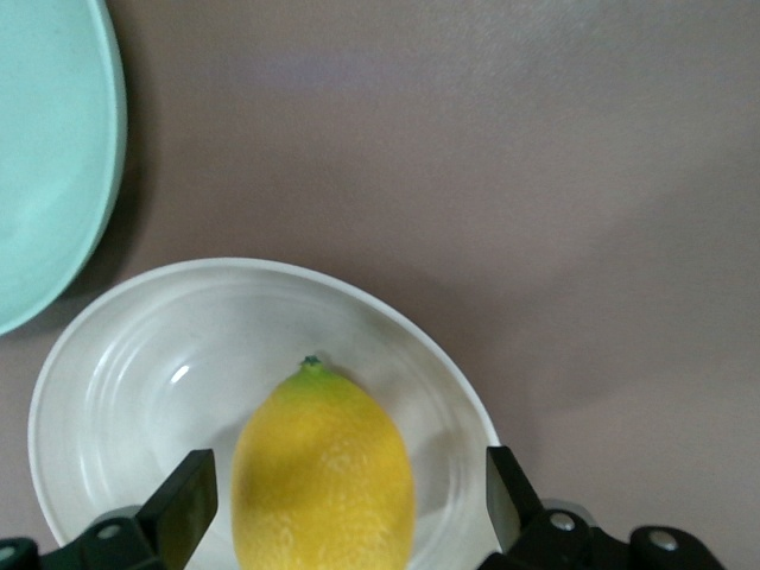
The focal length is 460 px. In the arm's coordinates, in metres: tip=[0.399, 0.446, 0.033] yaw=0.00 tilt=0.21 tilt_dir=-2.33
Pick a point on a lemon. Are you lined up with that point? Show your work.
Lemon: at (323, 469)
Spot straight below the gripper: (352, 454)
Offset right in the picture ≈ -0.003 m
Offset up in the picture ≈ 0.014 m, ignoring height (the point only appears below the landing spot because of the viewpoint)
Picture right, in the arm's axes = (cos(yaw), sin(yaw)) = (cos(0.00), sin(0.00)) = (1.000, 0.000)
Picture up, in the arm's axes = (-sin(yaw), cos(yaw)) = (0.000, 1.000)
Move = offset right × picture right + offset up × picture up = -0.003 × (1.000, 0.000) + 0.014 × (0.000, 1.000) = (-0.003, 0.014) m
Target = tip + move = (0.399, 0.446) + (-0.003, 0.014) = (0.396, 0.460) m
Length of the move = √((-0.003)² + 0.014²) = 0.014 m
Lined up (within 0.02 m)? 0.014 < 0.02, so yes
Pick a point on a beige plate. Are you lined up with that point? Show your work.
Beige plate: at (120, 393)
Spot straight below the gripper: (352, 454)
Offset right in the picture ≈ -0.098 m
Offset up in the picture ≈ 0.011 m
Picture right, in the arm's axes = (cos(yaw), sin(yaw)) = (cos(0.00), sin(0.00)) = (1.000, 0.000)
Picture up, in the arm's axes = (-sin(yaw), cos(yaw)) = (0.000, 1.000)
Move = offset right × picture right + offset up × picture up = -0.098 × (1.000, 0.000) + 0.011 × (0.000, 1.000) = (-0.098, 0.011) m
Target = tip + move = (0.399, 0.446) + (-0.098, 0.011) = (0.301, 0.457) m
Length of the move = √((-0.098)² + 0.011²) = 0.099 m
Lined up (within 0.02 m)? 0.099 ≥ 0.02, so no
